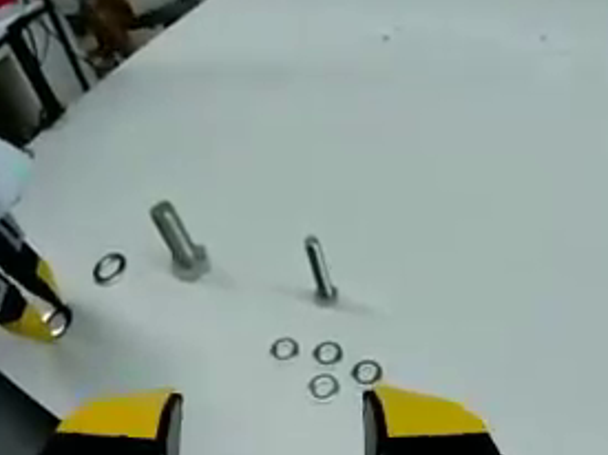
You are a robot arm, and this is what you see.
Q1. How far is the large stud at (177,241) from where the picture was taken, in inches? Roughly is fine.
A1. 14 inches

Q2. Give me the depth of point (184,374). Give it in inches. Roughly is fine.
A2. 12 inches

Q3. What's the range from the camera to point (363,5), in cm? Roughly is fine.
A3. 73 centimeters

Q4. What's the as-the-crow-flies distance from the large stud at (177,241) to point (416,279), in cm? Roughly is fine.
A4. 18 centimeters

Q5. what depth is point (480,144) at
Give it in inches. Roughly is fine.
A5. 16 inches

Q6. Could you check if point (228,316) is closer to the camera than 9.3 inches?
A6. no

